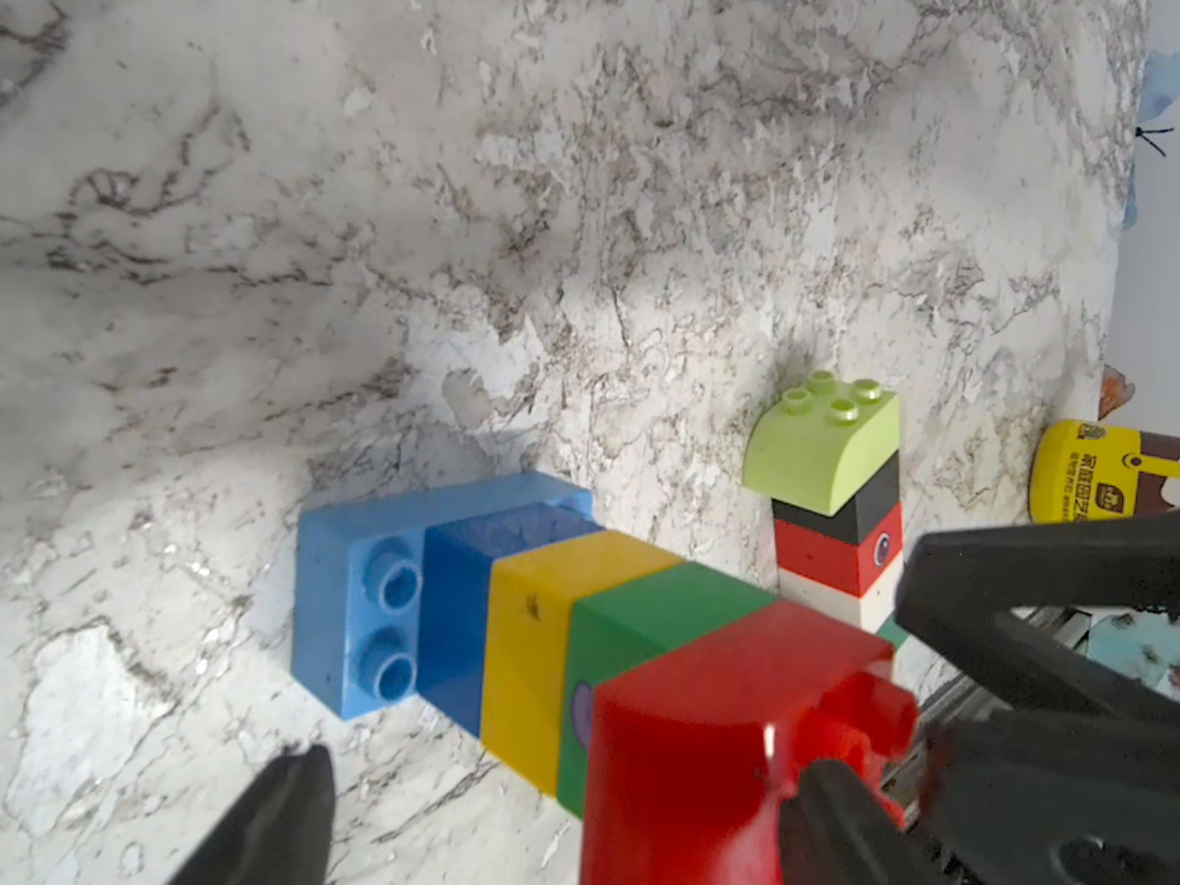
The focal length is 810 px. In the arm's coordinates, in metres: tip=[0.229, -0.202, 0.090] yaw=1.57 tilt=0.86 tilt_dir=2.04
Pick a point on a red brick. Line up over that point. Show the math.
Red brick: pixel (687, 794)
Going straight down, the gripper lands at: (236, 583)
Gap right in the image: about 0.012 m
Gap up in the image: about -0.002 m
Image right, in the arm's axes = (cos(yaw), sin(yaw)) = (cos(1.57), sin(1.57)) = (0.001, 1.000)
Image up, in the arm's axes = (-sin(yaw), cos(yaw)) = (-1.000, 0.001)
Move = gap right * image right + gap up * image up = 0.012 * (0.001, 1.000) + (-0.002) * (-1.000, 0.001) = (0.002, 0.012) m
New position = tip + move = (0.229, -0.202) + (0.002, 0.012) = (0.231, -0.190) m
Distance to move = sqrt(0.002^2 + 0.012^2) = 0.012 m
Lined up to begin with (within 0.02 m)? 0.012 < 0.02, so yes
